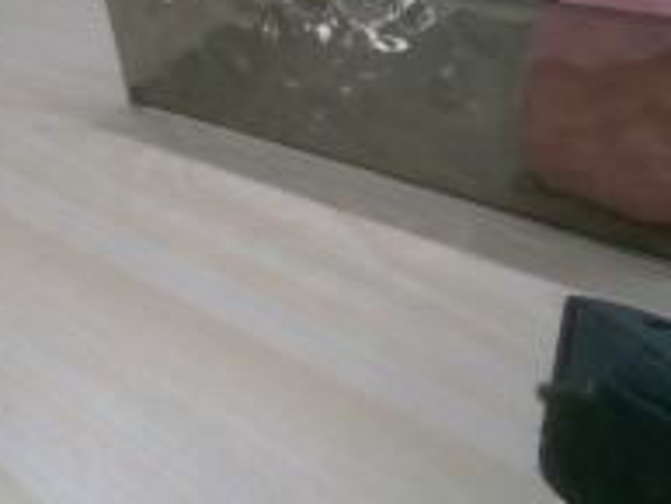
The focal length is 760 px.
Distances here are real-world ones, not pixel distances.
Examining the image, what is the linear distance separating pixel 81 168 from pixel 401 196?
0.447 feet

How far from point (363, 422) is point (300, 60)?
0.460ft

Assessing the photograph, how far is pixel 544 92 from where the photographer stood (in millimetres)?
244

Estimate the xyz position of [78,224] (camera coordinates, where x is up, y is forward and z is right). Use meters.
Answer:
(0.011, 0.286, -0.101)

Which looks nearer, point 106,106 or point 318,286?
point 318,286

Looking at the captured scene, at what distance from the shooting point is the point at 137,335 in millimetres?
239

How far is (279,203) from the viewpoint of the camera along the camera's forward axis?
0.292 m

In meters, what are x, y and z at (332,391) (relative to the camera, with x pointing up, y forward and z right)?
(-0.040, 0.221, -0.002)

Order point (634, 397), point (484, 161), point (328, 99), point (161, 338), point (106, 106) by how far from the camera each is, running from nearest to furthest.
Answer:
point (634, 397) → point (161, 338) → point (484, 161) → point (328, 99) → point (106, 106)

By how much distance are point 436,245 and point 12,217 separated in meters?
0.166

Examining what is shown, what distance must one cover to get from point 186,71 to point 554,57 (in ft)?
0.505

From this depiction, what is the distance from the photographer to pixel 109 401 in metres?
0.218

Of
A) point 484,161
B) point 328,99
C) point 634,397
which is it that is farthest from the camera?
point 328,99

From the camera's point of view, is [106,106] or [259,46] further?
[106,106]

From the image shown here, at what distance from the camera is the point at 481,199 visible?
28.1 centimetres

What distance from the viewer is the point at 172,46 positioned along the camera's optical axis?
0.318 meters

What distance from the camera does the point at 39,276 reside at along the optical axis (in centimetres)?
26.2

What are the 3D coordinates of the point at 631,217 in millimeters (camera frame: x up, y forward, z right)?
(10, 255, 88)

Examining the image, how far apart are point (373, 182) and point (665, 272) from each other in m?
0.102

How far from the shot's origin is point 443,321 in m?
0.242

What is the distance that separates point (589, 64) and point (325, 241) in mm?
97

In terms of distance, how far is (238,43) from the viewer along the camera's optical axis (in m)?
0.298

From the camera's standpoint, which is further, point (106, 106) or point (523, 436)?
point (106, 106)
